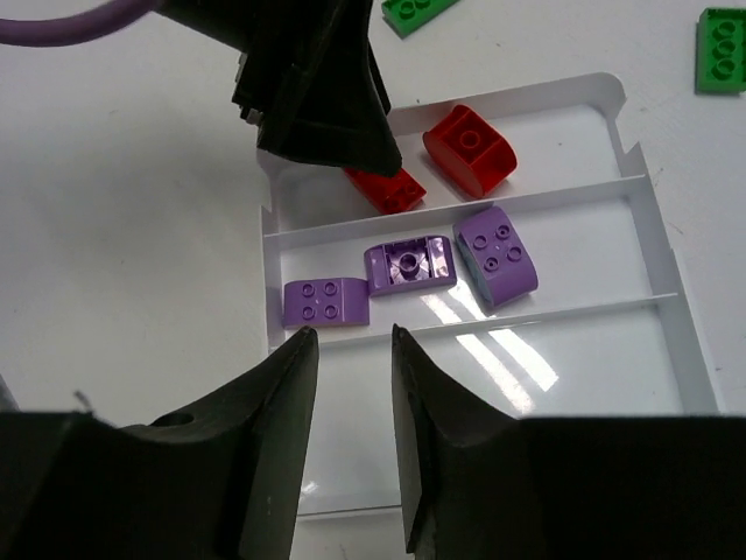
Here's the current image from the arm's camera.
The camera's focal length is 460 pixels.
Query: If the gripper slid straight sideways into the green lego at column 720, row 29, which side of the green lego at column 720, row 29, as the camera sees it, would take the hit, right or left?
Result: Left
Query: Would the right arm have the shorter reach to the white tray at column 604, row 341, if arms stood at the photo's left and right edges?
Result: Yes
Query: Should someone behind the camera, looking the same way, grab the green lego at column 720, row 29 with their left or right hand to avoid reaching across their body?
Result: Right
